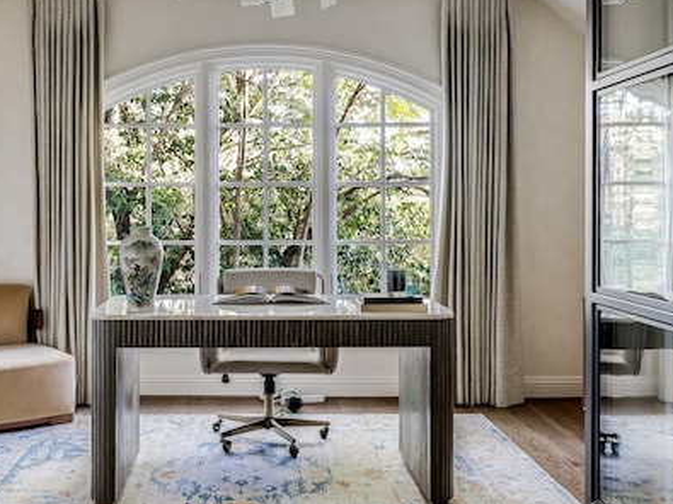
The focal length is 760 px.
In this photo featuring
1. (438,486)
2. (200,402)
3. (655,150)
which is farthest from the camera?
(200,402)

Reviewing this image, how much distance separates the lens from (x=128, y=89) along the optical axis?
15.6 ft

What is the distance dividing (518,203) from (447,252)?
0.59 m

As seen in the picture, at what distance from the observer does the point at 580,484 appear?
3.51 m

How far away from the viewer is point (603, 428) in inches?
79.6

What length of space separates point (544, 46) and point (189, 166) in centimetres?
240

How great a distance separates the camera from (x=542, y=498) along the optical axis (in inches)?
130

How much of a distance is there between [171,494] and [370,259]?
7.55ft

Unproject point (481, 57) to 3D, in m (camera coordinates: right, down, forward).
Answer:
(0.90, -1.22, 4.82)

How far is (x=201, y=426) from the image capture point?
4.21 meters

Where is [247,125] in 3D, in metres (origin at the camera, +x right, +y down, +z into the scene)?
(-0.58, -0.83, 4.91)

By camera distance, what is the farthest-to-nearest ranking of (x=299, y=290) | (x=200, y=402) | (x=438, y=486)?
(x=200, y=402) > (x=299, y=290) > (x=438, y=486)

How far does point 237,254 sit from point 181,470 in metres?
1.79

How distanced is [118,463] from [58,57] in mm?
2704

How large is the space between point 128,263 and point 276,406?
74.2 inches

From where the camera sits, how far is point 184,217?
493 cm

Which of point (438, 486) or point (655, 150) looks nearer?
point (655, 150)

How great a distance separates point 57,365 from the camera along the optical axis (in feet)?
13.6

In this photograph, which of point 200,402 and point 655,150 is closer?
point 655,150

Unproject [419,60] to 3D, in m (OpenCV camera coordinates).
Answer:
(0.53, -1.23, 4.91)

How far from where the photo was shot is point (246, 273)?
4019 millimetres

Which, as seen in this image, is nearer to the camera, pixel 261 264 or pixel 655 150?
pixel 655 150

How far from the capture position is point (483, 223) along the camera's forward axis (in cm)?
484
